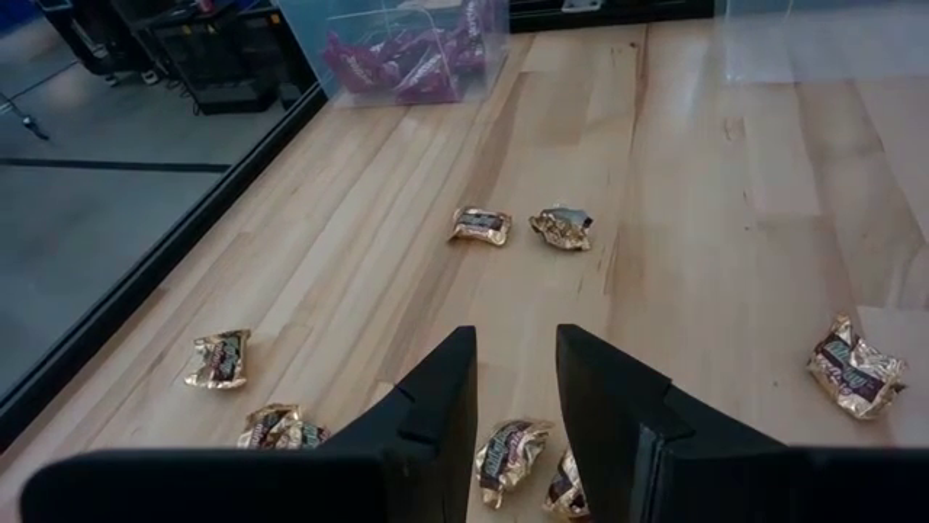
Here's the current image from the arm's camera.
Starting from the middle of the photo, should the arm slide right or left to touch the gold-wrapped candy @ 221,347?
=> left
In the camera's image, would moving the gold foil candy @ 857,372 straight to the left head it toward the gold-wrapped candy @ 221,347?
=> yes
